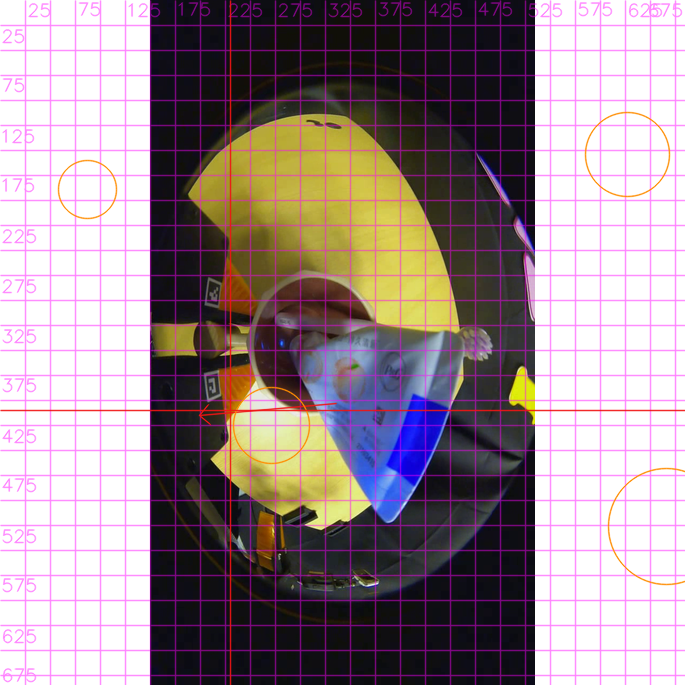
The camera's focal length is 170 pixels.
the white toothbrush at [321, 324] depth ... 0.098 meters.
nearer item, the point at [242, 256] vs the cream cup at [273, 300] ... The cream cup at [273, 300].
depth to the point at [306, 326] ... 0.104 meters.
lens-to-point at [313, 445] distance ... 0.233 meters.
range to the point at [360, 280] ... 0.236 meters.
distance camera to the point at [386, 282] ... 0.257 meters.
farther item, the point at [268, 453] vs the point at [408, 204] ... The point at [408, 204].
